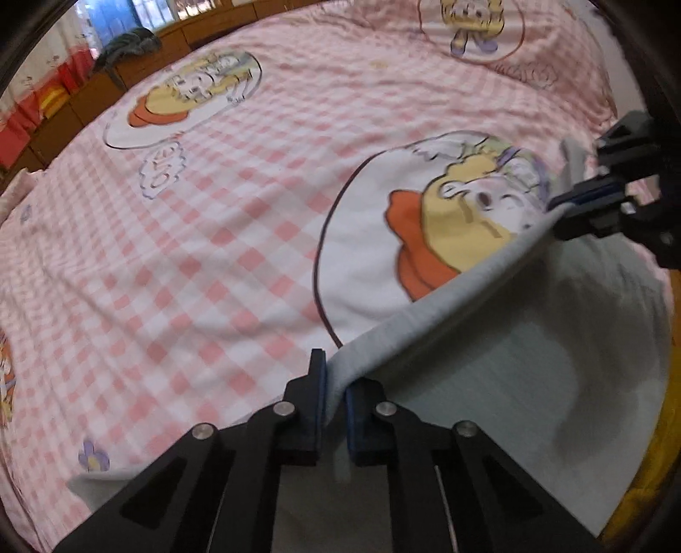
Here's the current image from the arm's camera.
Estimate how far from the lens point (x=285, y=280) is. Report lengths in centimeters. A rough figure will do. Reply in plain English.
Relative to the camera, point (x=285, y=280) sits at a depth of 18 cm.
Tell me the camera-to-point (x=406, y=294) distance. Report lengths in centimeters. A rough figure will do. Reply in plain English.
Seen from the camera, point (x=406, y=294) lies at a depth of 17 cm.
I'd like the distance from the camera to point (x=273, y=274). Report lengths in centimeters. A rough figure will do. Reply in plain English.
The z-distance from the camera to point (x=273, y=274) is 18 cm.
